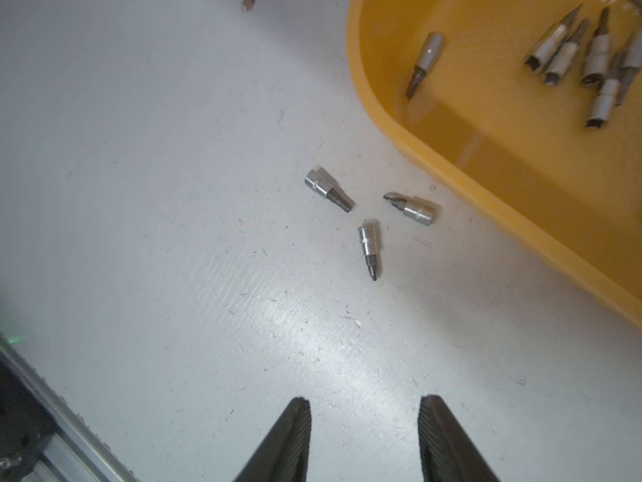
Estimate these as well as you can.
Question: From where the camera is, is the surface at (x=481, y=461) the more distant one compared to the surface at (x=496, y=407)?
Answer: Nope

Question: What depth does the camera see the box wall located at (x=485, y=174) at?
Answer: 155 mm

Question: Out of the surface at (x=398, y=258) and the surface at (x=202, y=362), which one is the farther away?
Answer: The surface at (x=202, y=362)

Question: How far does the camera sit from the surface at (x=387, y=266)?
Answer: 169 mm

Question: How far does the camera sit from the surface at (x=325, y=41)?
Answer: 176 mm

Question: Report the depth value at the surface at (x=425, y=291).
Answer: 164 mm

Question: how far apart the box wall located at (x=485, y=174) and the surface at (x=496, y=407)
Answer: 131 mm

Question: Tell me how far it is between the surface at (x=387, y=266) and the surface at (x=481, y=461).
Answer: 116 mm

